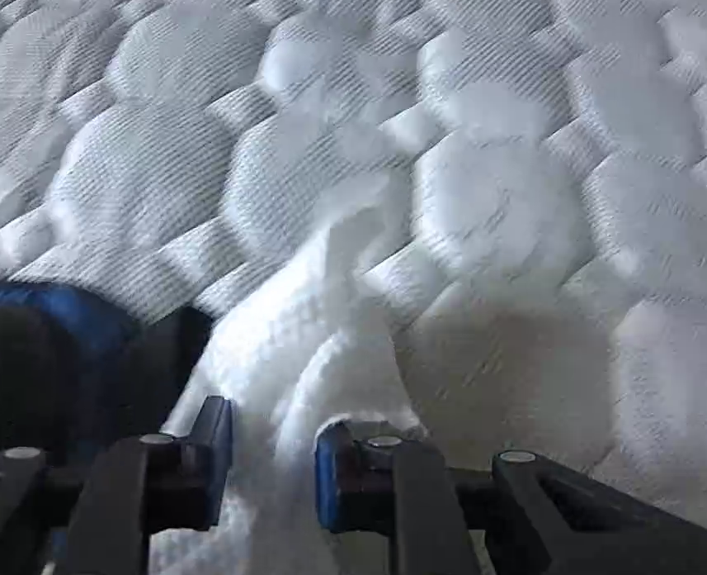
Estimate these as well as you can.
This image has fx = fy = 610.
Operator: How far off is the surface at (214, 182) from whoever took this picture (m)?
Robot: 0.219 m
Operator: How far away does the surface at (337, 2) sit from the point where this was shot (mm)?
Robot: 279 mm
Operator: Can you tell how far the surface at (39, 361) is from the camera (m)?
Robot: 0.161 m
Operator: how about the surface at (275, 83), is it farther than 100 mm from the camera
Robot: yes
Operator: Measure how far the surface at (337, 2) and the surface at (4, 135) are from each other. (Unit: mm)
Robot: 169 mm
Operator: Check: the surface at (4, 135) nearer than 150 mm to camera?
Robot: no
